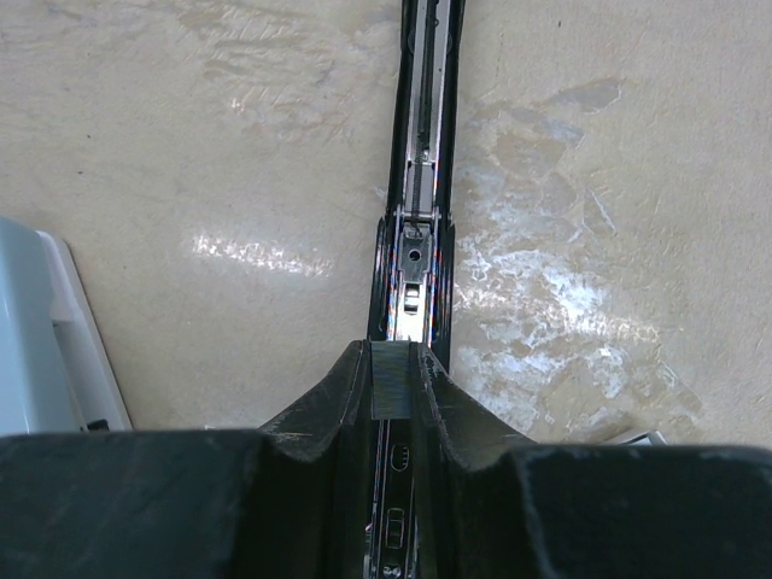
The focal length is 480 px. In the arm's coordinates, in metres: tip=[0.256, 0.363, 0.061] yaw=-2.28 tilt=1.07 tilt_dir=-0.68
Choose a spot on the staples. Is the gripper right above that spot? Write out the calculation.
Staples: pixel (397, 384)
Spot straight below the gripper: (391, 353)
Offset right in the image ≈ 0.002 m
Offset up in the image ≈ -0.009 m
Image right, in the arm's axes = (cos(yaw), sin(yaw)) = (cos(-2.28), sin(-2.28)) = (-0.651, -0.759)
Image up, in the arm's axes = (-sin(yaw), cos(yaw)) = (0.759, -0.651)
Move = offset right · image right + offset up · image up = 0.002 · (-0.651, -0.759) + (-0.009) · (0.759, -0.651) = (-0.008, 0.004) m
Target = tip + move = (0.256, 0.363) + (-0.008, 0.004) = (0.248, 0.367) m
Length of the move = √((-0.008)² + 0.004²) = 0.009 m
Lined up (within 0.02 m)? 0.009 < 0.02, so yes
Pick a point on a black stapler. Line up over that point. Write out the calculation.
Black stapler: pixel (419, 181)
Spot straight below the gripper: (391, 353)
Offset right in the image ≈ 0.010 m
Offset up in the image ≈ 0.065 m
Image right, in the arm's axes = (cos(yaw), sin(yaw)) = (cos(-2.28), sin(-2.28)) = (-0.651, -0.759)
Image up, in the arm's axes = (-sin(yaw), cos(yaw)) = (0.759, -0.651)
Move = offset right · image right + offset up · image up = 0.010 · (-0.651, -0.759) + 0.065 · (0.759, -0.651) = (0.043, -0.050) m
Target = tip + move = (0.256, 0.363) + (0.043, -0.050) = (0.299, 0.313) m
Length of the move = √(0.043² + (-0.050)²) = 0.066 m
Lined up already (within 0.02 m)? 0.066 ≥ 0.02, so no
